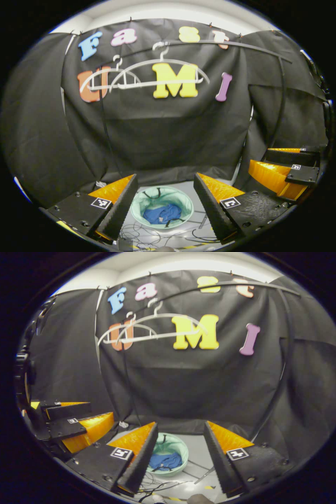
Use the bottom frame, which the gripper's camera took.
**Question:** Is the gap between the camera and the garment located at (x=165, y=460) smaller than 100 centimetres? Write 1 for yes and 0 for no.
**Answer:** 1

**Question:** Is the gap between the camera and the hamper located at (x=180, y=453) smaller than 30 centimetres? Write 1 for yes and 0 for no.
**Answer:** 0

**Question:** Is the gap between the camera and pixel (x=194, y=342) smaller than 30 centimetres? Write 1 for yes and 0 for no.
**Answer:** 0

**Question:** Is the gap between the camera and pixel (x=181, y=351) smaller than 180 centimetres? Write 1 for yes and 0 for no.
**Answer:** 1

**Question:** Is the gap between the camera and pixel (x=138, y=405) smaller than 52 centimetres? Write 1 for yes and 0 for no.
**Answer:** 0

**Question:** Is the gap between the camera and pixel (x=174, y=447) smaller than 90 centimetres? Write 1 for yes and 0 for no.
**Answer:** 1

